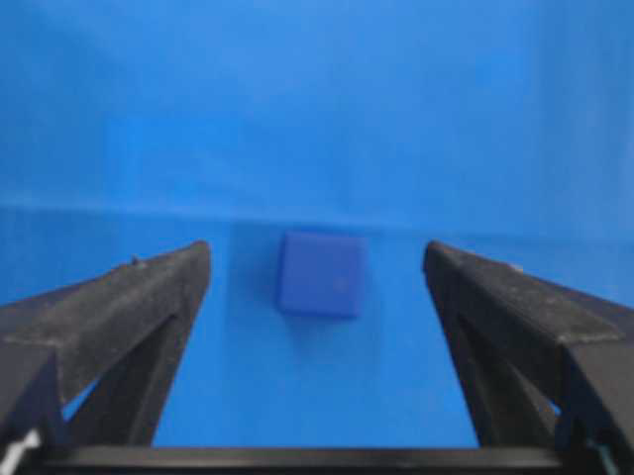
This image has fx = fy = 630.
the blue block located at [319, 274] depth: 28.9 cm
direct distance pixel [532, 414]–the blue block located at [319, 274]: 16.9 cm
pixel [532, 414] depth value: 12.5 cm
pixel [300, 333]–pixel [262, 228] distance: 5.8 cm
